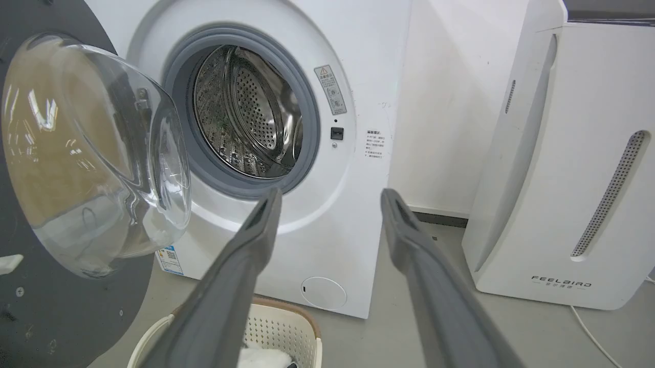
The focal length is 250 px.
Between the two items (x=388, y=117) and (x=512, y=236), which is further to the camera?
(x=512, y=236)

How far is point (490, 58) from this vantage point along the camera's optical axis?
0.735 metres

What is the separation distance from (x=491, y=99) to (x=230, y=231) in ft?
2.793

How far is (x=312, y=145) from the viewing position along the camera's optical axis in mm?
465

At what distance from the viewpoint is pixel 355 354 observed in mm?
564

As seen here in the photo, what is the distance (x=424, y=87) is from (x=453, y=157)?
26.3cm

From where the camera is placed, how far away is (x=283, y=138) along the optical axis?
888mm

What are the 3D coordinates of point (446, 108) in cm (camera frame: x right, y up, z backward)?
(39.2, 24.0, -82.2)

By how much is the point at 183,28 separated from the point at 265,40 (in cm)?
15.9

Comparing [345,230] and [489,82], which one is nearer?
[345,230]

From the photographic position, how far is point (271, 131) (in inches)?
34.95

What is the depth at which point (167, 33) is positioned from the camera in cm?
44.6

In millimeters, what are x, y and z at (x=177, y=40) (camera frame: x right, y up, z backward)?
(-271, 256, -448)

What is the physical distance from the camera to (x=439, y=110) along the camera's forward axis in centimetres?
83.0

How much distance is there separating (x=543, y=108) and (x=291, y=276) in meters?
0.648

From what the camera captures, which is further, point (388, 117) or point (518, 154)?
point (518, 154)

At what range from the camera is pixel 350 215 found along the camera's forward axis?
0.489m
